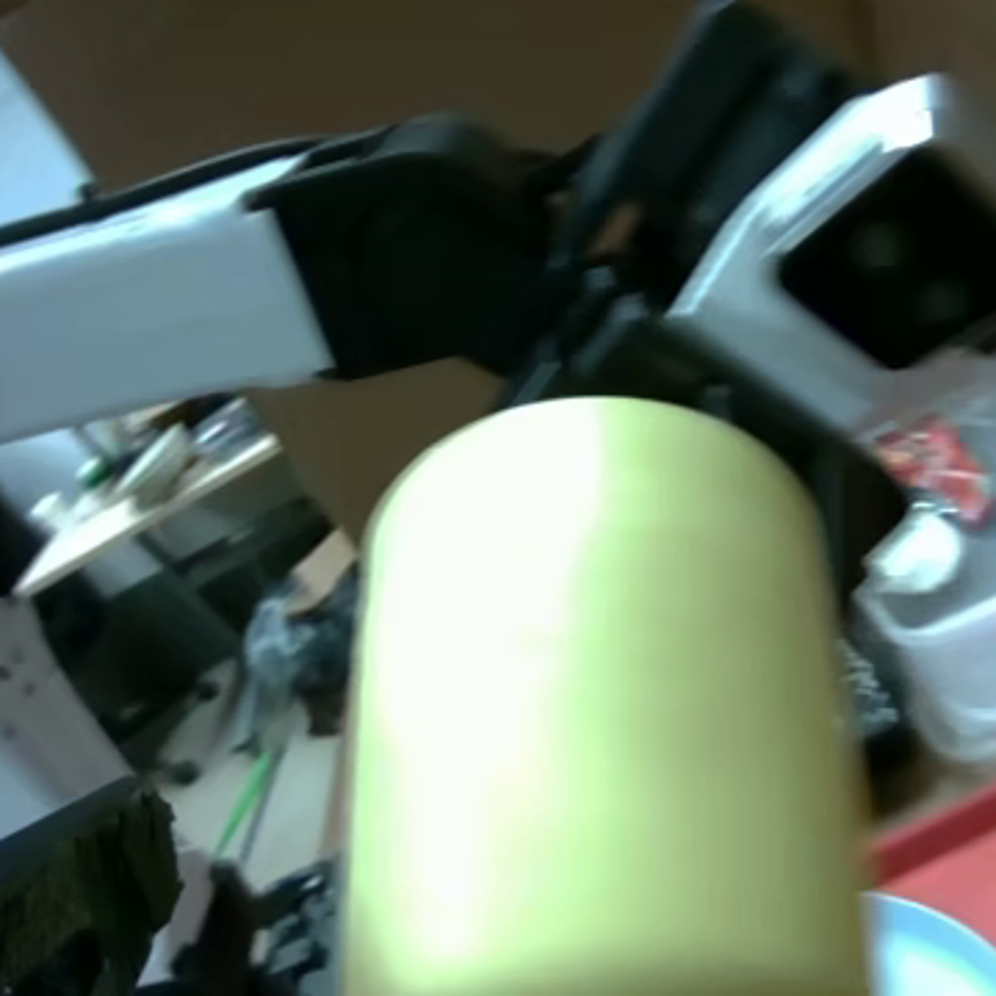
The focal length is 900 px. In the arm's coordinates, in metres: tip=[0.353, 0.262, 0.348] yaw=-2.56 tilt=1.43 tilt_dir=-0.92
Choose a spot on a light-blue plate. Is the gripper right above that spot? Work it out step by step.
Light-blue plate: at (917, 936)
Where the gripper would land: (594, 825)
Offset right in the picture ≈ -0.004 m
Offset up in the picture ≈ 0.174 m (as if seen from straight overhead; perspective puts the point's pixel below the landing spot)
Picture right, in the arm's axes = (cos(yaw), sin(yaw)) = (cos(-2.56), sin(-2.56)) = (-0.836, -0.549)
Picture up, in the arm's axes = (-sin(yaw), cos(yaw)) = (0.549, -0.836)
Move = offset right * picture right + offset up * picture up = -0.004 * (-0.836, -0.549) + 0.174 * (0.549, -0.836) = (0.099, -0.143) m
Goal = tip + move = (0.353, 0.262) + (0.099, -0.143) = (0.452, 0.119) m
Distance to move = sqrt(0.099^2 + (-0.143)^2) = 0.174 m
Lined up (within 0.02 m)? 0.174 >= 0.02, so no
